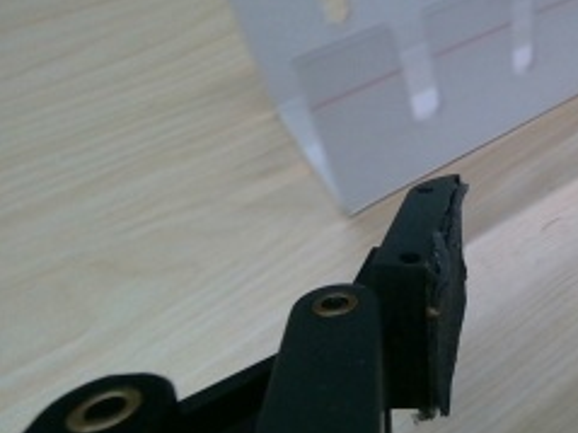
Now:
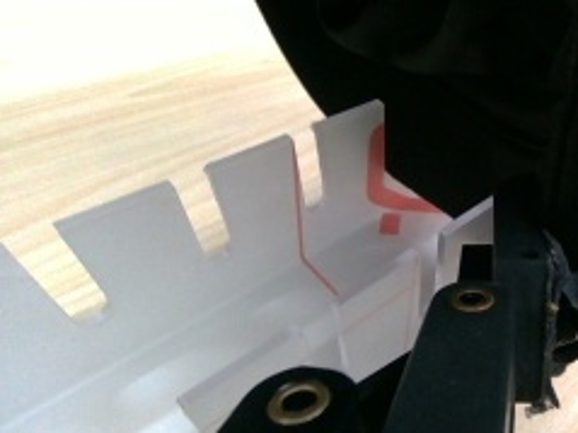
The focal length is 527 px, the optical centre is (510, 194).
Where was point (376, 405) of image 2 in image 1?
on the gripper
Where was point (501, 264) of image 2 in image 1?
on the gripper
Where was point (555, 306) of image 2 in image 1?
on the gripper
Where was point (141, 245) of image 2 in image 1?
out of view
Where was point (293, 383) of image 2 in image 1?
on the gripper
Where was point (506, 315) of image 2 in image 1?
on the gripper
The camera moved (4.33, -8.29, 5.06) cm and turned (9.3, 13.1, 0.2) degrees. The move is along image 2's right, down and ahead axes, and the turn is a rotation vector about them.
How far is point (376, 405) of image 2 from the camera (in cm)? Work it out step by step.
Same point in image 1: it moves with the camera, so can't triangulate
Estimated depth ≈ 6.4 cm
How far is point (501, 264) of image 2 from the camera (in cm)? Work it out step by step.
Same point in image 1: it moves with the camera, so can't triangulate
Estimated depth ≈ 8.2 cm
